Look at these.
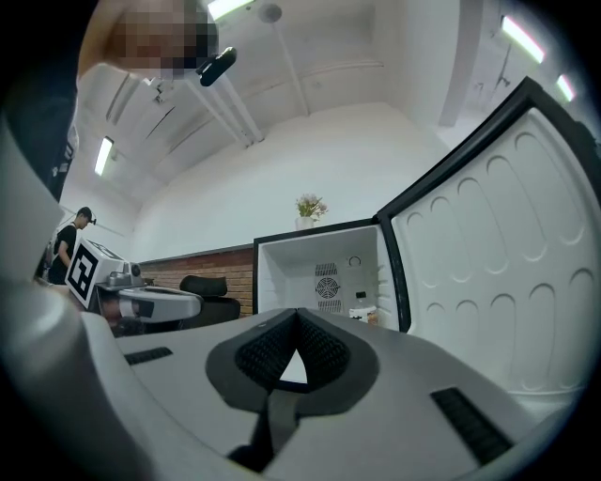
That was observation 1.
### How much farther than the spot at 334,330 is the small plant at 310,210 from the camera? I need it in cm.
61.4

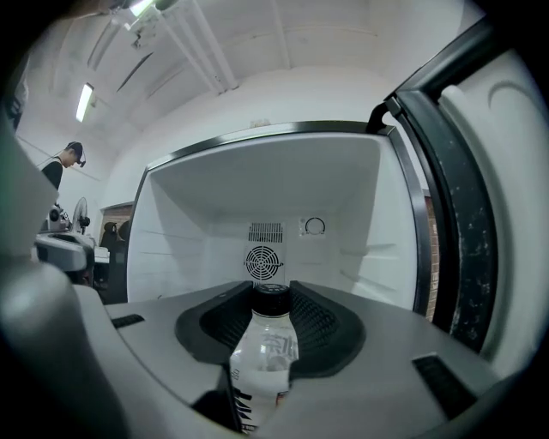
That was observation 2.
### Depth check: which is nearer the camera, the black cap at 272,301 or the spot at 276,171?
black cap at 272,301

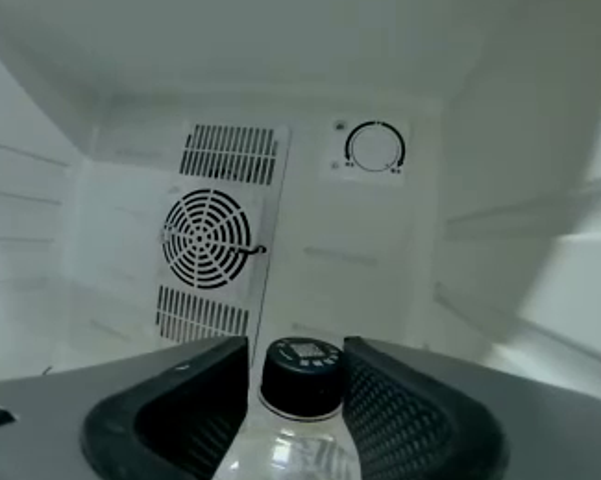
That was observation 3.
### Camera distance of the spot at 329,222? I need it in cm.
21.4

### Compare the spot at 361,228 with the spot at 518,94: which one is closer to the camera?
spot at 518,94

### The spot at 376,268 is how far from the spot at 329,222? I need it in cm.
5.0

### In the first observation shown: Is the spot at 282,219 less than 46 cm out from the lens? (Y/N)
N.

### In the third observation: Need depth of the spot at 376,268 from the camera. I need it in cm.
20.8

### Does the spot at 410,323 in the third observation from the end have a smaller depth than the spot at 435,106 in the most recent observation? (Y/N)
N.

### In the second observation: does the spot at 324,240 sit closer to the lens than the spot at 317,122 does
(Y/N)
N.

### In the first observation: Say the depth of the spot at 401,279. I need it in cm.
26.3

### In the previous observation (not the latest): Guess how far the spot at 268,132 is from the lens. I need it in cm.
13.2

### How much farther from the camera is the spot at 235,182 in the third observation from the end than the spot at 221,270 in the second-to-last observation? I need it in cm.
112.4

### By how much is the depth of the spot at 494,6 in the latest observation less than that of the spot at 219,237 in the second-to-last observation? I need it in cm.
27.2

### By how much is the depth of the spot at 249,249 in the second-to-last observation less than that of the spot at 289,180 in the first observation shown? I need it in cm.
90.1

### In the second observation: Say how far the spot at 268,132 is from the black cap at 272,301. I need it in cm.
16.9

